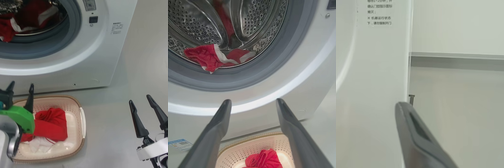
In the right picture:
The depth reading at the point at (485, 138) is 72.1 centimeters.
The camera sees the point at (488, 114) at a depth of 80.6 centimeters.
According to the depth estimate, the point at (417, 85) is 89.6 centimeters from the camera.
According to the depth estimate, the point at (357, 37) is 27.7 centimeters from the camera.
